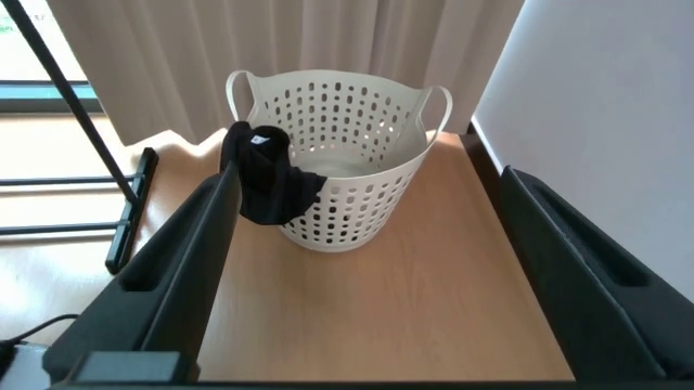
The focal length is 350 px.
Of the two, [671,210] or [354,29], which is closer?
[671,210]

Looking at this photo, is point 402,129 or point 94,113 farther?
point 94,113

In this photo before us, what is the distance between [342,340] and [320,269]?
0.589 ft

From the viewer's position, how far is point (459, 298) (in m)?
0.861

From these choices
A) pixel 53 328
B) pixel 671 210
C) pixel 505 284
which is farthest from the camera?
pixel 505 284

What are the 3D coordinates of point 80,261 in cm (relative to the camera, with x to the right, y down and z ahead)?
(-62.3, 16.0, 81.9)

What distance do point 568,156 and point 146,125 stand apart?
1.113 meters

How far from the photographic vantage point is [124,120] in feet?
3.181

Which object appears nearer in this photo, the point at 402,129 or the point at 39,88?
the point at 402,129

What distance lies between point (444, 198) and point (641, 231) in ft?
1.644

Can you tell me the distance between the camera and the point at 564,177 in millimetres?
797

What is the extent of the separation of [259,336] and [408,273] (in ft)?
1.268

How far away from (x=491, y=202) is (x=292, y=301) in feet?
2.157

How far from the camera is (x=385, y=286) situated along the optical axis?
2.821 feet

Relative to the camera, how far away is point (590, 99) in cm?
71.9

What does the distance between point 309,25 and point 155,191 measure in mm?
609

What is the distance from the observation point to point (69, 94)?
2.156ft

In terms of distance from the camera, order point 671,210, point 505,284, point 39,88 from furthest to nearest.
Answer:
point 39,88 > point 505,284 > point 671,210

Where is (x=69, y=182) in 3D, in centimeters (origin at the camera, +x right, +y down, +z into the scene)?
(-73.9, -3.1, 93.3)

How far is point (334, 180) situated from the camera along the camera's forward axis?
0.639m

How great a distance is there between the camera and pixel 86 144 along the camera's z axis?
1.039 meters

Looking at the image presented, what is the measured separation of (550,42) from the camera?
818 mm

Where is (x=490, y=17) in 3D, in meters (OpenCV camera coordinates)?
(0.384, -0.461, 0.906)
